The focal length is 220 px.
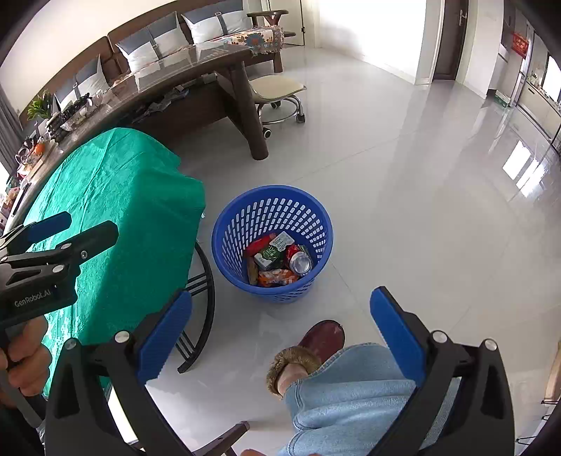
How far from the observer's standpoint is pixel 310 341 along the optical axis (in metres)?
0.520

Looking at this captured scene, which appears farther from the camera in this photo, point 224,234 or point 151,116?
point 151,116

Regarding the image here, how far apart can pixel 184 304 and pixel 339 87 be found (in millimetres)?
1680

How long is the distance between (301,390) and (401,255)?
0.576 meters

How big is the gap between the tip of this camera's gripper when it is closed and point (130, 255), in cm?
22.3

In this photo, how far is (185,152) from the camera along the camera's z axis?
3.312ft

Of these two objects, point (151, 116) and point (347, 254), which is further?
point (151, 116)

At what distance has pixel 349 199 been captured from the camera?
78.1cm

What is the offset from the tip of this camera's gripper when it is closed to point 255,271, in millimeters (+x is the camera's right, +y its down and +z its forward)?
(-71, 78, 491)

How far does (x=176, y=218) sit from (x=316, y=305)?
0.471 metres

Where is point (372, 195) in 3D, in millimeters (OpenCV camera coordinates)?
(361, -143, 781)

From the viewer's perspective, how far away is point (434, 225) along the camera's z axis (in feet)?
2.282

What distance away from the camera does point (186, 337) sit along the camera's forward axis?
0.578m

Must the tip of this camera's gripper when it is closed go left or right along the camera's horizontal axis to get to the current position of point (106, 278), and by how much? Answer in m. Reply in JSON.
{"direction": "left", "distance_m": 0.214}

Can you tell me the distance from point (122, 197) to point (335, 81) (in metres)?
1.693

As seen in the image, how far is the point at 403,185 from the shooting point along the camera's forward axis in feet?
2.617

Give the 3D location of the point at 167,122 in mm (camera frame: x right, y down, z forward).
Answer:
(-528, -514, 819)

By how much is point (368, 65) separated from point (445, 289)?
7.226 feet

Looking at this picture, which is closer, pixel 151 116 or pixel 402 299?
pixel 402 299

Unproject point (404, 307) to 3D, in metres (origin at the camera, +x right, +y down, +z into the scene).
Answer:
(0.398, 0.237, 0.574)

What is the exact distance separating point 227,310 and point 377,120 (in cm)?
121.6

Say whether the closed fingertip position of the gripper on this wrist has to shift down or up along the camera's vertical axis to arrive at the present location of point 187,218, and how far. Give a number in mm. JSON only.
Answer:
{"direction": "up", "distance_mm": 58}

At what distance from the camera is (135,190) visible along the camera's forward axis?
25.9 centimetres

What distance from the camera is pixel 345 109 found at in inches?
43.21

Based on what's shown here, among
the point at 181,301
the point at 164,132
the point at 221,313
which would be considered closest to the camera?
the point at 181,301

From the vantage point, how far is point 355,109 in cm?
110.0

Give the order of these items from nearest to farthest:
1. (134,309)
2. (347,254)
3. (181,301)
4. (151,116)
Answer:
(181,301) → (134,309) → (347,254) → (151,116)
